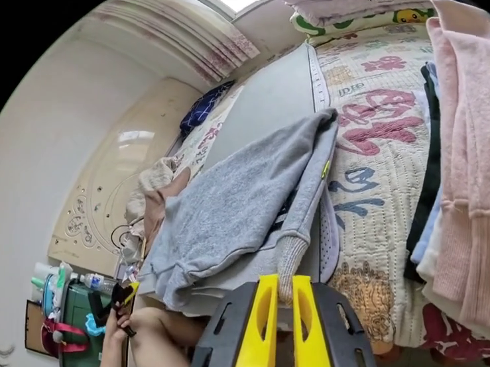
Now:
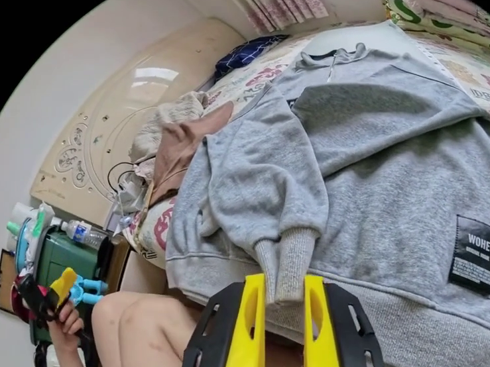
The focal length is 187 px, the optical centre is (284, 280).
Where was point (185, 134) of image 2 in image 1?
[161, 198]
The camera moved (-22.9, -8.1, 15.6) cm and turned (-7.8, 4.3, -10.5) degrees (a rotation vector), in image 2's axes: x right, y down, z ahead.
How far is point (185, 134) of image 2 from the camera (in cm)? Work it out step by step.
In image 1: (161, 198)
Lens distortion: too large to triangulate
Depth by eye ≈ 55.8 cm
